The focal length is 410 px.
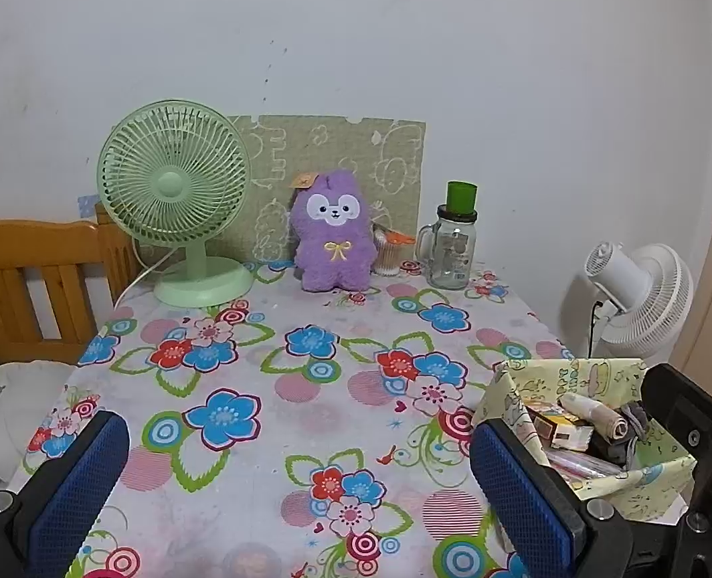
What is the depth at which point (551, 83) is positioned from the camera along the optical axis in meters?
0.735

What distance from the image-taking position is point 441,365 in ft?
1.727

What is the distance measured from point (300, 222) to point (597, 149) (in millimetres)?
719

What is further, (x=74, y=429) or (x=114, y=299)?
(x=114, y=299)

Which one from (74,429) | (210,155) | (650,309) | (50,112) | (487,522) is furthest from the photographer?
(650,309)

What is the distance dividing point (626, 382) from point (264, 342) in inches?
18.31

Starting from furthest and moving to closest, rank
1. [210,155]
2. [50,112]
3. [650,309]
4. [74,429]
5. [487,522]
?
[650,309] > [50,112] > [210,155] > [74,429] > [487,522]

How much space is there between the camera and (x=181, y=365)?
48.0cm

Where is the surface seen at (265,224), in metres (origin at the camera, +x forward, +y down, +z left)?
(0.770, -0.124, 0.171)

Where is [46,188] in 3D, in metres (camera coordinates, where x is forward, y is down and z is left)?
(0.637, -0.211, 0.611)

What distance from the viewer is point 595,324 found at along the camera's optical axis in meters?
0.835

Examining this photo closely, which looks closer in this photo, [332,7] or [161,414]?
[161,414]

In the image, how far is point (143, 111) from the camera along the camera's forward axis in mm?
443

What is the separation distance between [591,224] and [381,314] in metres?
0.640

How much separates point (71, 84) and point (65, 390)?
57.2 centimetres

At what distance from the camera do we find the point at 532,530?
75 mm

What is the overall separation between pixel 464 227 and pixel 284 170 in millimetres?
341

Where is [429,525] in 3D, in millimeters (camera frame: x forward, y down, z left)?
(310, 201, -69)

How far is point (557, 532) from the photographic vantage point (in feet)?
0.217

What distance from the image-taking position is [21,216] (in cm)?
64.4

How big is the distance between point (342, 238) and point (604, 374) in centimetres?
45.4

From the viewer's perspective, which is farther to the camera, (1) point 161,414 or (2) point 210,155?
(2) point 210,155

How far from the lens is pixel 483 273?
2.686 ft
